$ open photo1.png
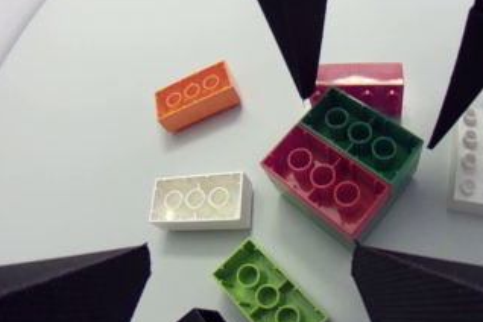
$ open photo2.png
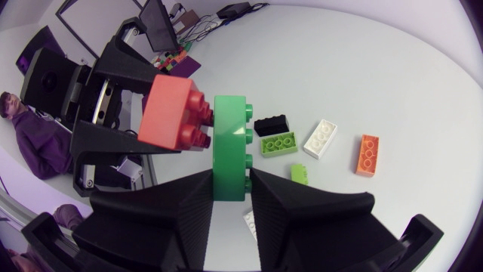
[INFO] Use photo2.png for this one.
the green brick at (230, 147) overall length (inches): 3
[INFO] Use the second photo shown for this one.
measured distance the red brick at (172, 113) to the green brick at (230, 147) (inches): 2
